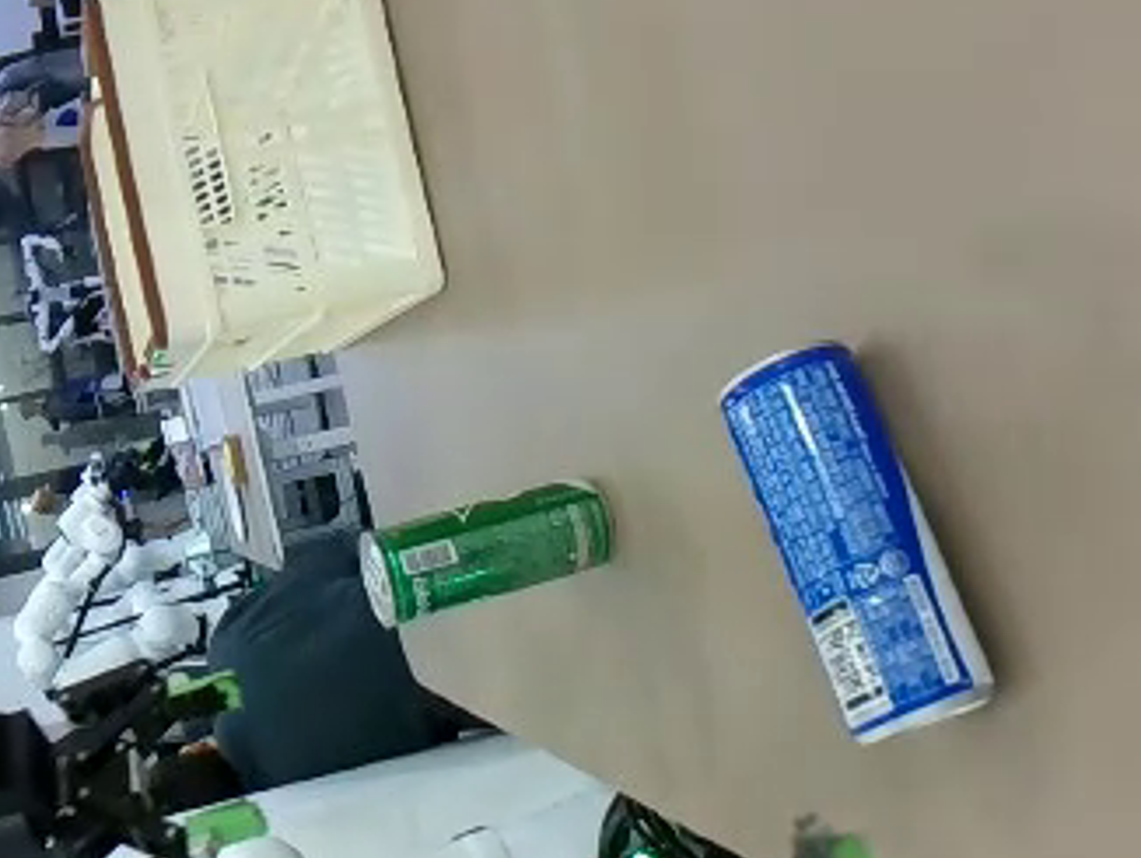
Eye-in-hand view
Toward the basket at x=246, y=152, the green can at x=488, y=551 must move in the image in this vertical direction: up.
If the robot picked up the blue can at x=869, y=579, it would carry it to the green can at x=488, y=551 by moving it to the left in the frame.
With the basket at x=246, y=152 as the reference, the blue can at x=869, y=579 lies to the right in the picture.
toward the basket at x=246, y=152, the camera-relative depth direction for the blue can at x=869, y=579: farther
